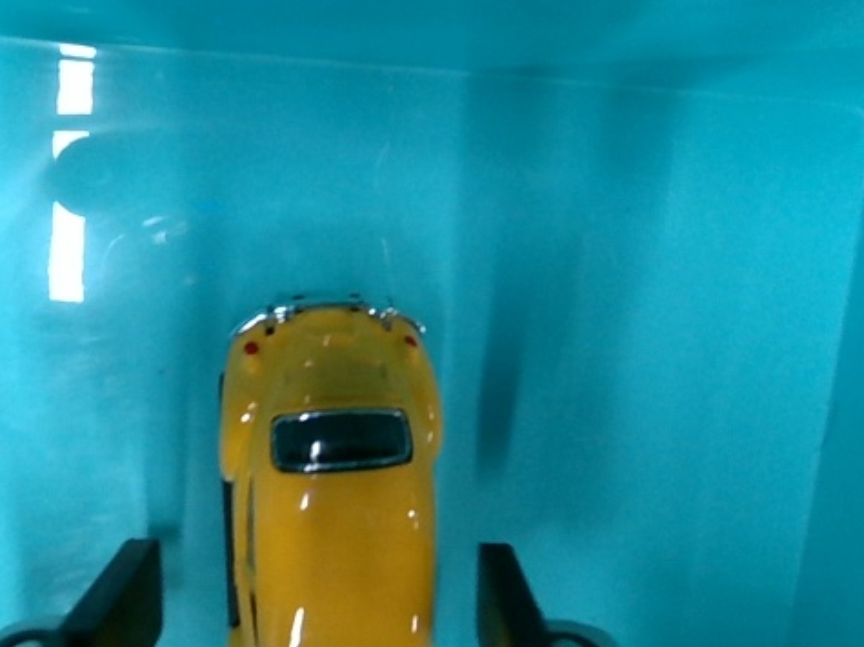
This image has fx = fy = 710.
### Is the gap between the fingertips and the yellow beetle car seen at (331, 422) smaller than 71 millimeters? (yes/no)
yes

